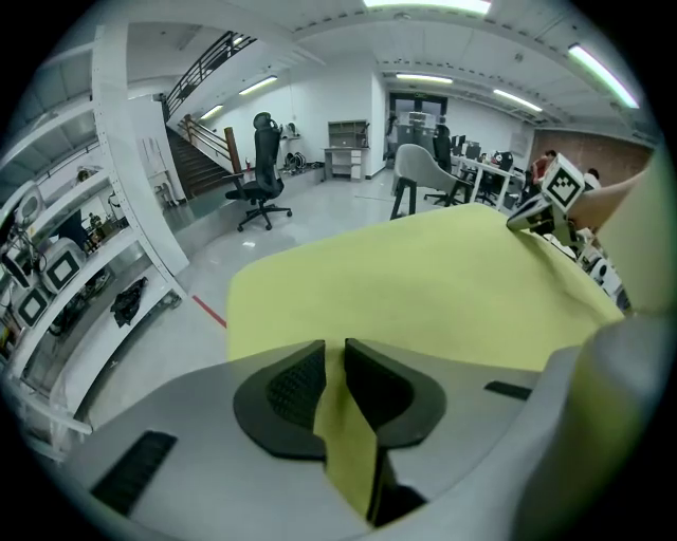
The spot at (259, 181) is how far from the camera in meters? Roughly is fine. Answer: ~1.3 m
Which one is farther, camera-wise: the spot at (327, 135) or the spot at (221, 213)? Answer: The spot at (327, 135)
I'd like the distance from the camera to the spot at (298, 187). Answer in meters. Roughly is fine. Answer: ~2.7 m
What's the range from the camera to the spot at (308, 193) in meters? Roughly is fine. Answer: ~2.6 m
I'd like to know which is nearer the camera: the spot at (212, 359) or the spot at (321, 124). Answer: The spot at (212, 359)
